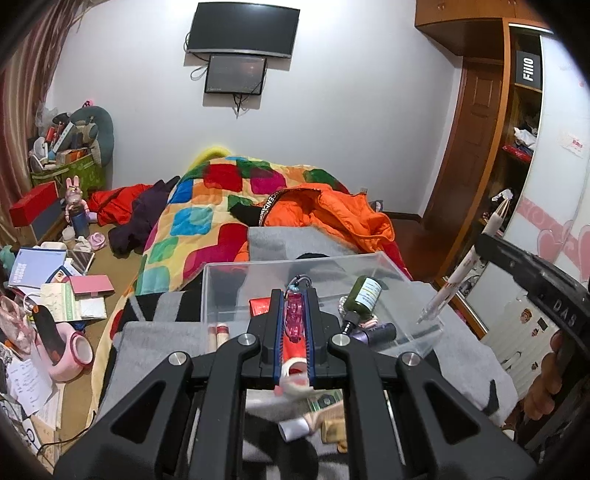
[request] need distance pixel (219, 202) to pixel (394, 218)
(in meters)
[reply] Approx. 2.092 m
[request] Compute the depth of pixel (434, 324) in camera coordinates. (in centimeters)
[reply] Approx. 21.9 cm
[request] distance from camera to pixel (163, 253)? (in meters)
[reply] Approx. 0.513 m
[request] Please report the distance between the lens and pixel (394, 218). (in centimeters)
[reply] Approx. 232.1 cm
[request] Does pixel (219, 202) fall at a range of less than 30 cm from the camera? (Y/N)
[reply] N
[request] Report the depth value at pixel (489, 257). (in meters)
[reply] Approx. 0.124 m
